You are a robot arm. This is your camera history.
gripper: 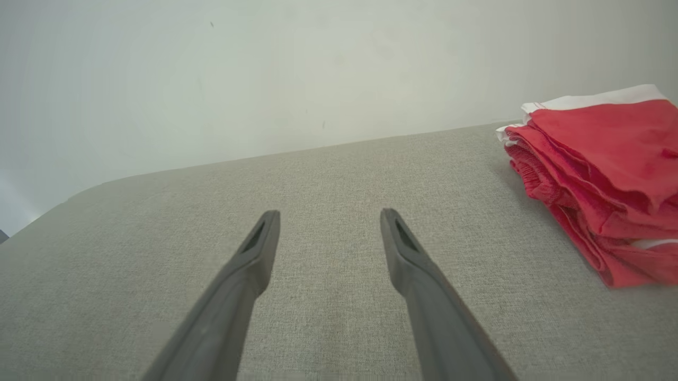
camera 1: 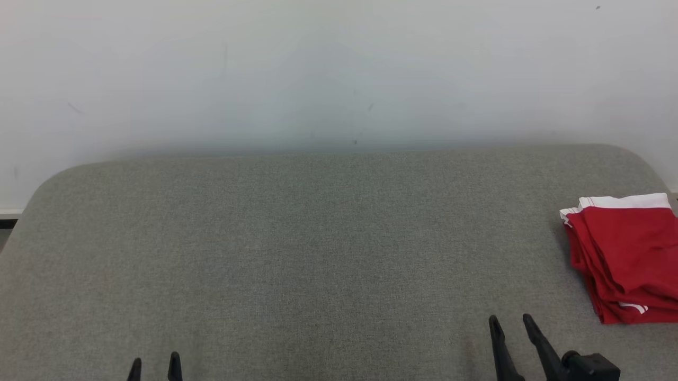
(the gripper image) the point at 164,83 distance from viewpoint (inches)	23.8
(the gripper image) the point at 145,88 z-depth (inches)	24.3
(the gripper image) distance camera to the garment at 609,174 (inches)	6.7
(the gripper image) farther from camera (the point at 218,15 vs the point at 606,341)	point at 218,15
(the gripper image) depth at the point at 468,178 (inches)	11.3
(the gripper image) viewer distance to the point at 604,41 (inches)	18.7
